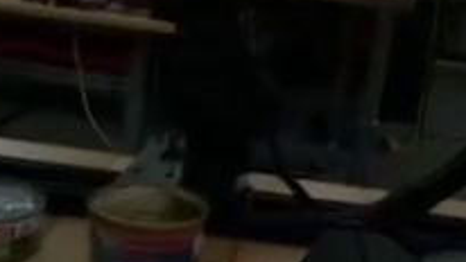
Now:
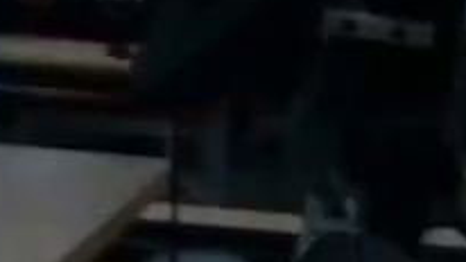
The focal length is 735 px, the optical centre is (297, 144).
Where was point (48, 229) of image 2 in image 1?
out of view
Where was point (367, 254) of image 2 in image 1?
on the gripper
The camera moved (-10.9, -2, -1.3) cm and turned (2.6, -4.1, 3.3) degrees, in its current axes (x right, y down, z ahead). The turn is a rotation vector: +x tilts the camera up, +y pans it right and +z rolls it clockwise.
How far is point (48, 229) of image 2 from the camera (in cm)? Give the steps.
Match in image 1: out of view, so can't triangulate
Estimated depth ≈ 28.7 cm
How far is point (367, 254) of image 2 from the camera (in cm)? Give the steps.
Match in image 1: it moves with the camera, so can't triangulate
Estimated depth ≈ 9.7 cm
